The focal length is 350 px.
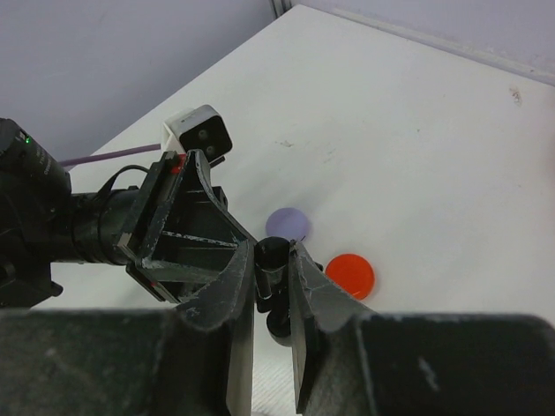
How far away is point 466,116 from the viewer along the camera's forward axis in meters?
0.426

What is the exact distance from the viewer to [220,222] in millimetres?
226

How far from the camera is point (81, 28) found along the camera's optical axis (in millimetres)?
524

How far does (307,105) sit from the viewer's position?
20.12 inches

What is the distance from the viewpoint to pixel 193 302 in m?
0.082

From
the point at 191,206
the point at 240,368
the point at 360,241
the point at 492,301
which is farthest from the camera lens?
the point at 360,241

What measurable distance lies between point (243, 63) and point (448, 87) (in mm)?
343

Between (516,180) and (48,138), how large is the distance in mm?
687

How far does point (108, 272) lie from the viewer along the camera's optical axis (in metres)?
0.438

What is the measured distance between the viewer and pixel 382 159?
0.424 m

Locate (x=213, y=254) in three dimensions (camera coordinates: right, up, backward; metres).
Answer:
(-0.039, -0.029, -0.212)

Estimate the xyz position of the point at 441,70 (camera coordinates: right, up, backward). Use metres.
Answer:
(0.230, 0.194, -0.480)

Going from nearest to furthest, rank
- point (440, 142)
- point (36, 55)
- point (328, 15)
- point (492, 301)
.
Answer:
1. point (492, 301)
2. point (440, 142)
3. point (36, 55)
4. point (328, 15)

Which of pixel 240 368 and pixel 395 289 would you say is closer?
pixel 240 368

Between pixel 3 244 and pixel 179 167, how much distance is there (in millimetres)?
129

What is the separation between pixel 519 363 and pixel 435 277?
1.089 feet

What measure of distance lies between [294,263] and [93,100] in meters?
0.611

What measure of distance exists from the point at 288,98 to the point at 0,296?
16.87 inches

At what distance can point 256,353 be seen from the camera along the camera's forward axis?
0.335 m

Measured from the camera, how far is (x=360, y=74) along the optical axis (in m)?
0.518

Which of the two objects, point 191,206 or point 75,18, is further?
point 75,18

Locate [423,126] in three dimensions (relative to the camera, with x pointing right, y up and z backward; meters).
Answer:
(0.185, 0.103, -0.435)
